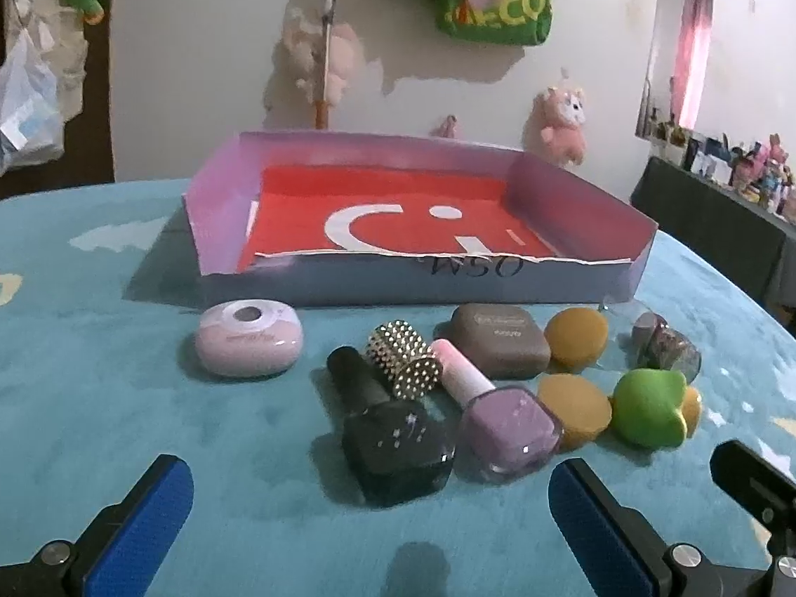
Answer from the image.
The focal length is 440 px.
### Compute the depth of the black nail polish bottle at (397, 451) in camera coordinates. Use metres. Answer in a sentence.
The black nail polish bottle at (397, 451) sits 0.145m from the camera.

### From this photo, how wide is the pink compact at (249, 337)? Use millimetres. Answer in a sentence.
The real width of the pink compact at (249, 337) is roughly 50mm.

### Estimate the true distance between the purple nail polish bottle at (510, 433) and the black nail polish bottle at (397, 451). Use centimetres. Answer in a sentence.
The vector from the purple nail polish bottle at (510, 433) to the black nail polish bottle at (397, 451) has a length of 4.6cm.

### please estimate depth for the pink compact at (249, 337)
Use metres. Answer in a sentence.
Looking through the camera, the pink compact at (249, 337) is about 0.187m away.

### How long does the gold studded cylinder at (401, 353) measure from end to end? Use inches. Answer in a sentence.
A ruler laid along the gold studded cylinder at (401, 353) would read about 1.5in.

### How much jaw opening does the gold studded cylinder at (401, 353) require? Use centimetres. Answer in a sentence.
A gripper closing on the gold studded cylinder at (401, 353) needs an opening of about 2.4cm.

